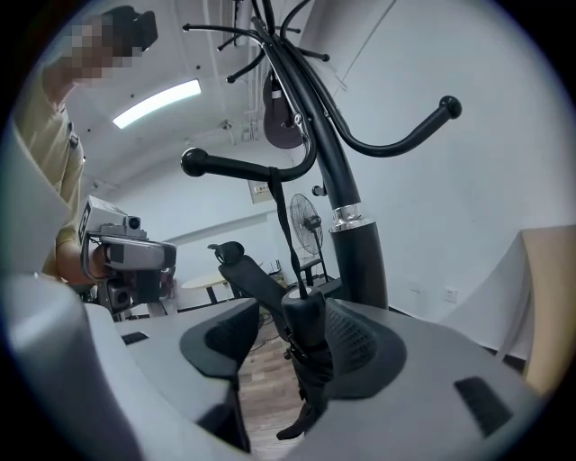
Input: is point (409, 165) nearer to camera compared to point (210, 120)
Output: Yes.
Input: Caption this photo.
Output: Gripper at a black coat stand in an office-like room.
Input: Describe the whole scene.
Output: A wide-angle view looks up past a gripper's dark jaws at a black coat stand with curved, ball-tipped arms. A person on the left holds a device with cameras on it. Behind them are a black office chair, a standing fan, white walls and a bright ceiling light.
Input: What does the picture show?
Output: A gripper holds a dark object hanging by a strap from a black coat stand in a white-walled room.
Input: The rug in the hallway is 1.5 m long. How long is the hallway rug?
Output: The hallway rug is 1.5 m long.
Input: Camera-wise, the ball-tipped hook at (235, 164) or the black coat stand at (355, 243), which is closer?
Output: I'd say the ball-tipped hook.
Input: Are the camera and point (254, 110) less than 1 m apart?
Output: No.
